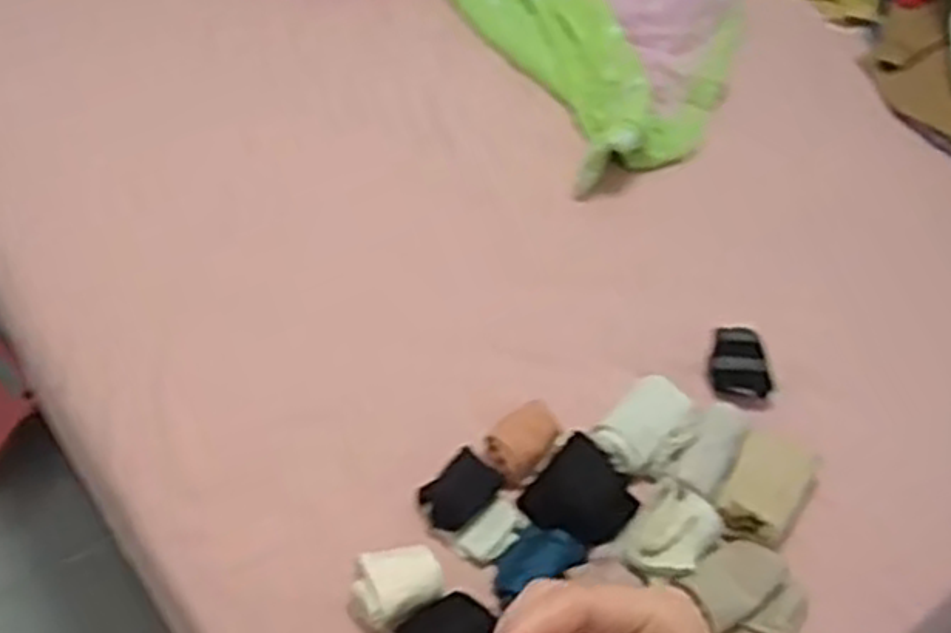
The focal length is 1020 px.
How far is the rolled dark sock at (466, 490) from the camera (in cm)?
93.0
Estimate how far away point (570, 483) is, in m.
0.911
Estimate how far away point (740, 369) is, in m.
1.004
